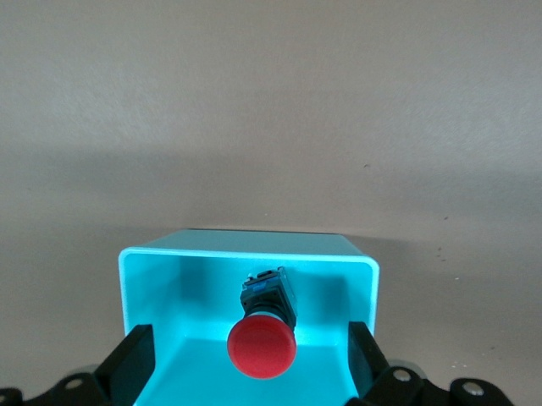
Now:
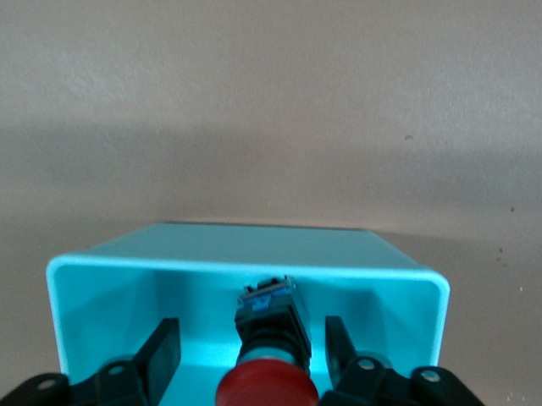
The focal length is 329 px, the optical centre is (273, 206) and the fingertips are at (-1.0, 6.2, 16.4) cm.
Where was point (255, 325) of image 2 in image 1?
[254, 300]
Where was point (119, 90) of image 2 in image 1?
[151, 124]
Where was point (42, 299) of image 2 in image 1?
[96, 288]
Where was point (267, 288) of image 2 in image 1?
[264, 277]
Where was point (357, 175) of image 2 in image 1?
[330, 193]
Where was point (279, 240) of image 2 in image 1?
[271, 240]
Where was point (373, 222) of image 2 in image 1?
[342, 228]
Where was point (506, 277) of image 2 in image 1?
[445, 269]
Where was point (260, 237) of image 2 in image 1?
[258, 238]
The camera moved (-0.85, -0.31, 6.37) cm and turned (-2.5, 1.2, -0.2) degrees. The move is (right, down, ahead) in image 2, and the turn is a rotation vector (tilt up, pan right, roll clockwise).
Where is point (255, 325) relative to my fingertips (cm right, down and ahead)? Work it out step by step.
Same point in image 1: (254, 300)
Lens distortion: small
Corrected for the turn = (254, 300) rotated by (2.5, -1.2, 0.2) degrees = (247, 285)
Parallax in y = 285 - 325 = -40 px
Pixels from centre = 285 - 206 = 79 px
Depth = (focal length * move down - pixels from centre * move ahead) / parallax = (329 * (-0.31) - 79 * 6.37) / (-40) = (-101.99 - 503.23) / (-40) = -605.22 / (-40) = 15.1 cm
Right of the camera = (x - centre x) * depth / focal length = (255 - 273) * 15.1 / 329 = -0.8 cm
Down from the camera = (y - centre y) * depth / focal length = (325 - 206) * 15.1 / 329 = 5.5 cm
From the fingertips = (right, down, depth) - fingertips = (-0.8, 5.5, 15.1) - (-1.0, 6.2, 16.4) = (0.2, -0.7, -1.3) cm
Is that point where the fingertips would close? yes
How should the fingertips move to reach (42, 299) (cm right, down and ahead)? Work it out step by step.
Same point in image 1: (96, 288)
Lens distortion: small
Corrected for the turn = (96, 288) rotated by (2.5, -1.2, 0.2) degrees = (89, 273)
Parallax in x = 89 - 42 = 47 px
Pixels from centre = 89 - 273 = -184 px
Depth = (focal length * move right - pixels from centre * move ahead) / parallax = (329 * (-0.85) - (-184) * 6.37) / 47 = (-279.65 - (-1172.08)) / 47 = 892.43 / 47 = 19.0 cm
Right of the camera = (x - centre x) * depth / focal length = (42 - 273) * 19.0 / 329 = -13.3 cm
Down from the camera = (y - centre y) * depth / focal length = (299 - 206) * 19.0 / 329 = 5.4 cm
From the fingertips = (right, down, depth) - fingertips = (-13.3, 5.4, 19.0) - (-1.0, 6.2, 16.4) = (-12.3, -0.8, 2.6) cm
Is that point where the fingertips would close? no
